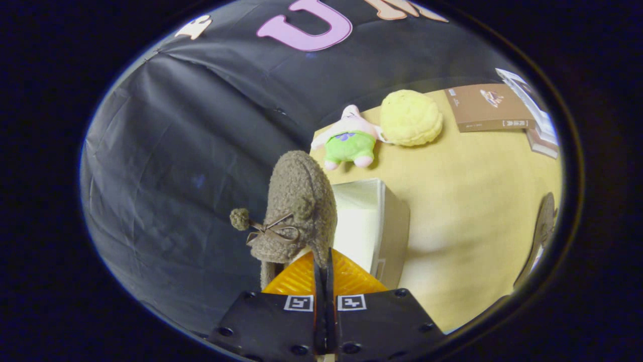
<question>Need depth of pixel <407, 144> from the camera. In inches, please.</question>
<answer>roughly 13.5 in</answer>
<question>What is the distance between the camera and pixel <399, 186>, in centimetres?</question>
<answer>roughly 36.9 cm</answer>
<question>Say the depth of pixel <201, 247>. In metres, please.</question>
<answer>roughly 0.502 m</answer>
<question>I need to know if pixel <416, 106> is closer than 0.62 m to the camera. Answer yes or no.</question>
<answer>yes</answer>
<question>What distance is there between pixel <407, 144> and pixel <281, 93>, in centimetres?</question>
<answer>roughly 57.5 cm</answer>
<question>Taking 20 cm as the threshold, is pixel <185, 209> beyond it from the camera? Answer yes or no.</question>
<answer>yes</answer>
